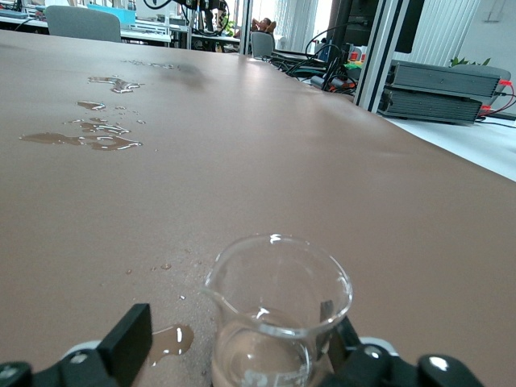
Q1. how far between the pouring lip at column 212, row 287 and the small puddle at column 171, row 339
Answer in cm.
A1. 3.6 centimeters

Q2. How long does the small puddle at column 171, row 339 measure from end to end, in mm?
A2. 20 millimeters.

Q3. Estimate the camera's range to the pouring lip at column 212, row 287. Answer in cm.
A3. Estimated at 17.9 centimeters.

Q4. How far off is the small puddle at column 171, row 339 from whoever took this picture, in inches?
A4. It's about 6.0 inches away.

